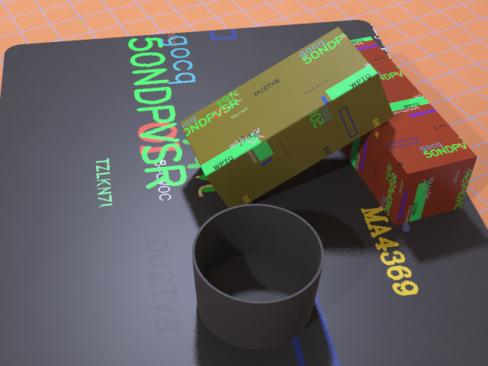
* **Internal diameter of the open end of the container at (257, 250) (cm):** 6.3
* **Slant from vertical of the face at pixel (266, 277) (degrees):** 90
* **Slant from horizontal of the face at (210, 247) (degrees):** 87
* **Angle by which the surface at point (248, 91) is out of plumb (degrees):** 65
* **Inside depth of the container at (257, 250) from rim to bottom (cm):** 3.7
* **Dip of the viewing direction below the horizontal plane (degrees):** 43
